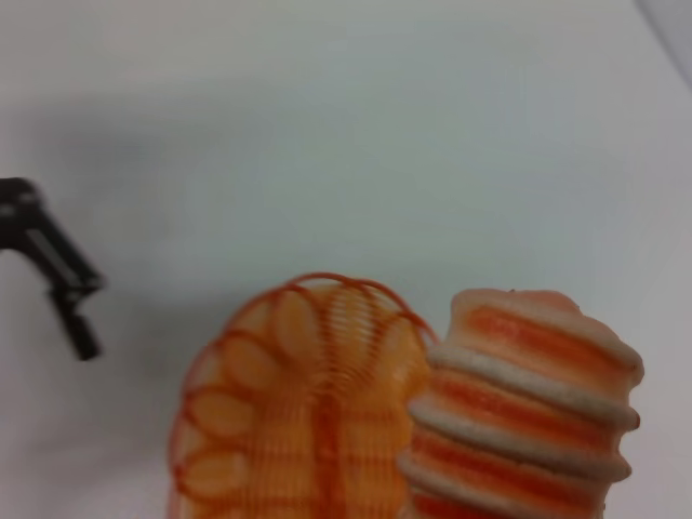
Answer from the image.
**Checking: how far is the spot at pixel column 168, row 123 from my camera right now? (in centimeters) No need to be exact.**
Roughly 41 cm.

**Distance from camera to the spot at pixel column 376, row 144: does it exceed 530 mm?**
No.

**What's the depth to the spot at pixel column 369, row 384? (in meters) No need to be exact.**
Roughly 0.34 m.

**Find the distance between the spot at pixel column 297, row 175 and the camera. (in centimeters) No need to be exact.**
Roughly 40 cm.

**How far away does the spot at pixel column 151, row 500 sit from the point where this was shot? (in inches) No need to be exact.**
Roughly 12 in.

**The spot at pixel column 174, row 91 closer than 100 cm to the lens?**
Yes.

